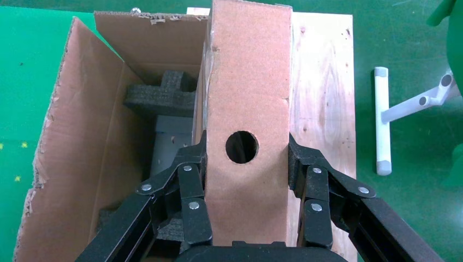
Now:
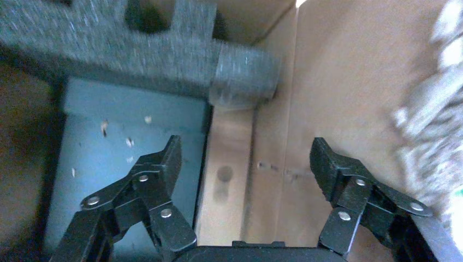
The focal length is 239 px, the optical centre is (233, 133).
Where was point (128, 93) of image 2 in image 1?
[183, 120]
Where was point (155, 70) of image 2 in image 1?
[193, 106]
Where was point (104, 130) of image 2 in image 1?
[173, 140]
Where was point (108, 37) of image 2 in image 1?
[174, 95]
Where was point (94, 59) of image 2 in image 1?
[169, 105]
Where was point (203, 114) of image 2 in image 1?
hidden
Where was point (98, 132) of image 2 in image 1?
[170, 141]
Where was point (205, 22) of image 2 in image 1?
hidden
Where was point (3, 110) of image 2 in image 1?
[132, 132]
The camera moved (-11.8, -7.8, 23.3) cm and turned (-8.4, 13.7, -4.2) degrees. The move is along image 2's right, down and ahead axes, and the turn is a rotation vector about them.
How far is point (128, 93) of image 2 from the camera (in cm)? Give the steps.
Same point in image 1: (183, 120)
Lens distortion: small
Corrected for the turn = (183, 120) rotated by (8.4, -13.7, 4.2) degrees = (120, 75)
Shift in y = 75 - 93 = -18 px
Pixels from centre = 75 - 133 = -58 px
Depth = (focal length × move down - pixels from centre × move ahead) / shift = (239 × (-7.8) - (-58) × 23.3) / (-18) = (-1864.2 - (-1351.4)) / (-18) = -512.8 / (-18) = 28.5 cm
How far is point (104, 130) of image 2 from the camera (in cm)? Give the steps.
Same point in image 1: (173, 140)
Lens distortion: small
Corrected for the turn = (173, 140) rotated by (8.4, -13.7, 4.2) degrees = (107, 96)
Shift in y = 96 - 130 = -34 px
Pixels from centre = 96 - 133 = -37 px
Depth = (focal length × move down - pixels from centre × move ahead) / shift = (239 × (-7.8) - (-37) × 23.3) / (-34) = (-1864.2 - (-862.1)) / (-34) = -1002.1 / (-34) = 29.5 cm
